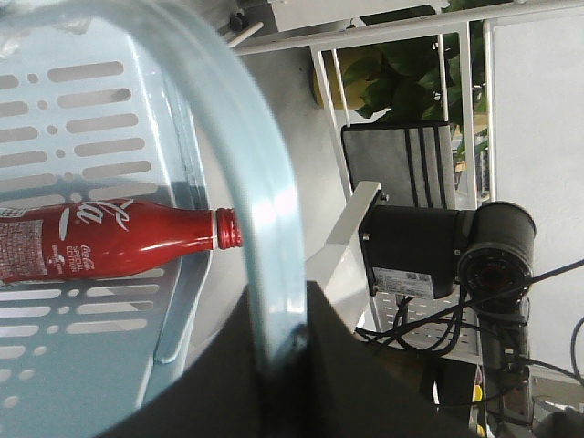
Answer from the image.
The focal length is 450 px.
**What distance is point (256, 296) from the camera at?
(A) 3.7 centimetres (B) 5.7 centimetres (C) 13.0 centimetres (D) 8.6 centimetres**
(D)

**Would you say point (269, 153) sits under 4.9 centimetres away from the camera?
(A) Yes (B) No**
(B)

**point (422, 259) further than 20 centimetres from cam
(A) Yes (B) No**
(A)

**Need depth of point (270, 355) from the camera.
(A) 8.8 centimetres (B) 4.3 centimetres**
(A)

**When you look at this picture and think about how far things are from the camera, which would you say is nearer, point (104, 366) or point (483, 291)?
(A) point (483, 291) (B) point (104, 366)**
(B)

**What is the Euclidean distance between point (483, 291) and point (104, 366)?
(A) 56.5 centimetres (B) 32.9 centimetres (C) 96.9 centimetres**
(B)

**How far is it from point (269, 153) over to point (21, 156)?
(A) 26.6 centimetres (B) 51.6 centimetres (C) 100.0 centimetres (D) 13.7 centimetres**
(A)

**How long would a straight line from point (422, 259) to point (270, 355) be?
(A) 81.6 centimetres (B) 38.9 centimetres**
(B)

